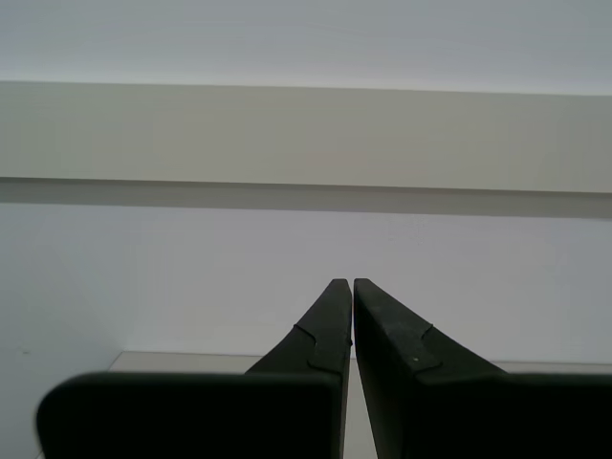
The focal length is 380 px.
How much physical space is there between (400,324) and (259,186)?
1.486 feet

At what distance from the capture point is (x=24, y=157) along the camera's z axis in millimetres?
450

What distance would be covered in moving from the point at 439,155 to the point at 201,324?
42.6 centimetres

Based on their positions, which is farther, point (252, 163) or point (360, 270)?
point (360, 270)

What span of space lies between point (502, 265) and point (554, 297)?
0.366 feet

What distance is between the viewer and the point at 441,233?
545mm

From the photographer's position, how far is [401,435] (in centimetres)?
6.4

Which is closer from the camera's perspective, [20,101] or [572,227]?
[20,101]

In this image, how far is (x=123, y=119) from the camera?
1.422 ft

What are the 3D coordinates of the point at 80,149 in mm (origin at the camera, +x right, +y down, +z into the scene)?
(-279, -102, 447)

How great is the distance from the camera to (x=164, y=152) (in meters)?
0.45

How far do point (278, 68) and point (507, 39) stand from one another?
10.92 inches

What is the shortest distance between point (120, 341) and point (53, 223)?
208 millimetres

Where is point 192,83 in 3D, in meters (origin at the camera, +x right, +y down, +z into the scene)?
(-0.136, -0.170, 0.420)

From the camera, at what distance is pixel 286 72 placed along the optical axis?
45.3 centimetres

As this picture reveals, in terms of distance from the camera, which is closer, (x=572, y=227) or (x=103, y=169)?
(x=103, y=169)

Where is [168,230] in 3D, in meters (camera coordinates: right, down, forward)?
(-0.204, -0.005, 0.530)

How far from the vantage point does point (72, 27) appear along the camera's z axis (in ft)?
1.42

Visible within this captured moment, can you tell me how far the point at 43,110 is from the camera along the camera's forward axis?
0.43 m

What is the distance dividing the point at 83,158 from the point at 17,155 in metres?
0.08

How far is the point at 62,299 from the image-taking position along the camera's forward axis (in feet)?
1.85
